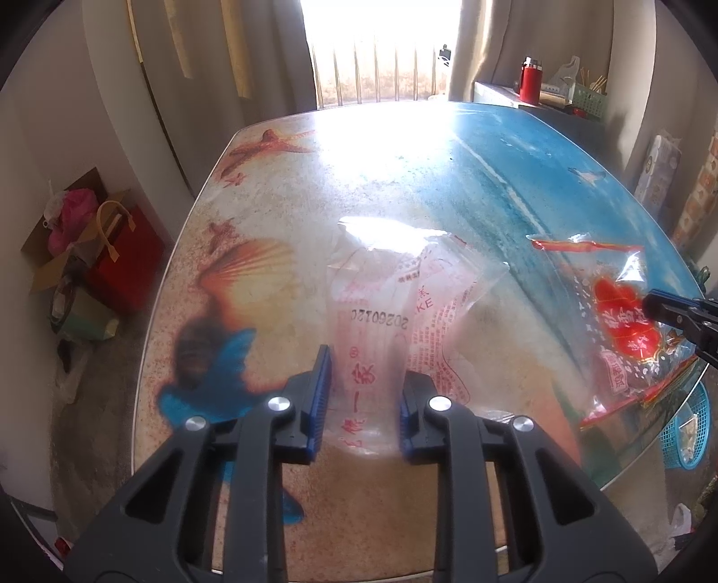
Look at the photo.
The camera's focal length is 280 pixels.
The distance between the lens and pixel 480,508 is 0.04 metres.
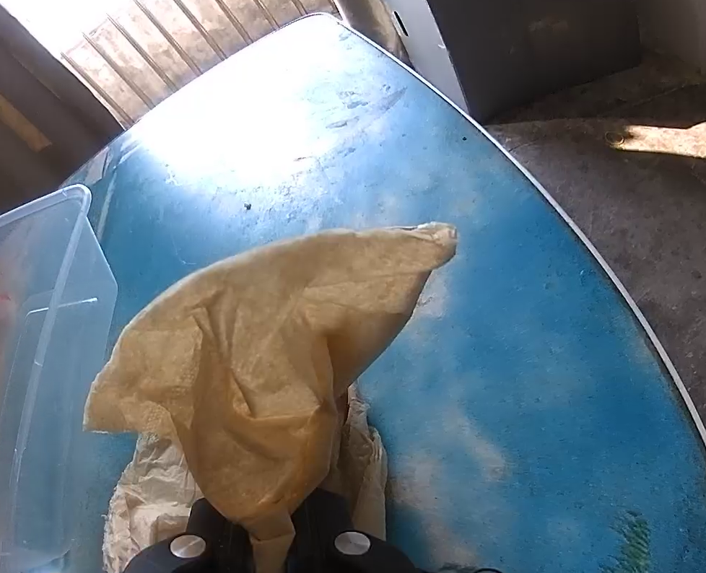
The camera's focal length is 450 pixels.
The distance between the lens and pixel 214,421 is 0.08 metres.
